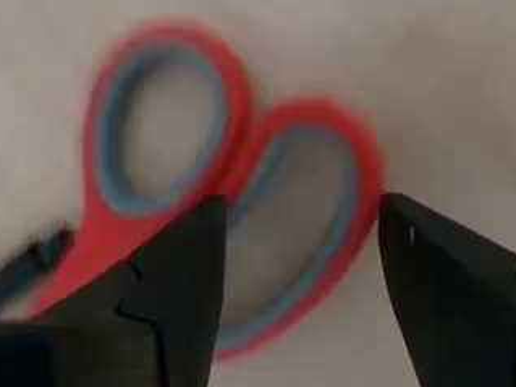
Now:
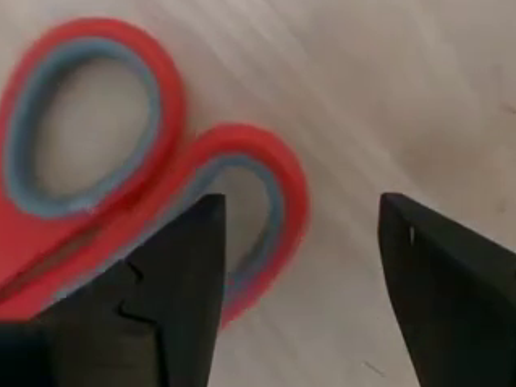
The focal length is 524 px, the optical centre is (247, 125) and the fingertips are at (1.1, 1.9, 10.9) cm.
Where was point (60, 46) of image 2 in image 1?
[142, 54]
